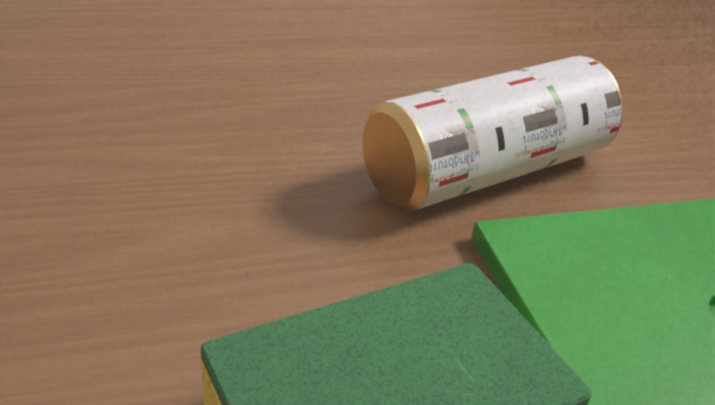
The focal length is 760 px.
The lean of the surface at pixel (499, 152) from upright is 14 degrees.
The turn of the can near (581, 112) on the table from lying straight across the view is 32 degrees.
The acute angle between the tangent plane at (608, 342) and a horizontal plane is 0 degrees.
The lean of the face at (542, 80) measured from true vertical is 79 degrees.
